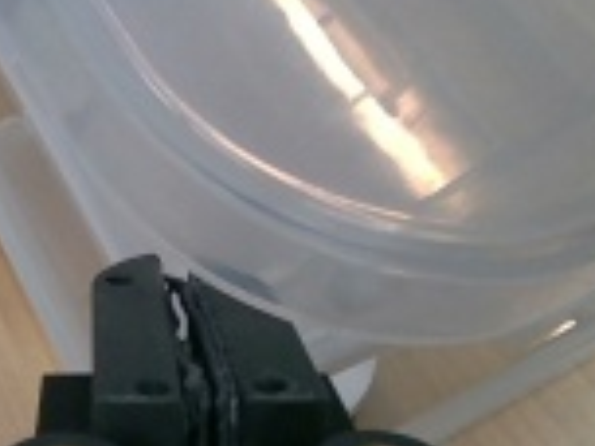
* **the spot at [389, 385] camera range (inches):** 10
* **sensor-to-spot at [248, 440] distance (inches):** 3
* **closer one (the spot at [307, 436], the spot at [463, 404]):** spot at [307, 436]
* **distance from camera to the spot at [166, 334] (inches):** 4
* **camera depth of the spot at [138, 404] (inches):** 3
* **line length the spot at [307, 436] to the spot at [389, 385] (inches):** 7
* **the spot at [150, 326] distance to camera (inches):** 4
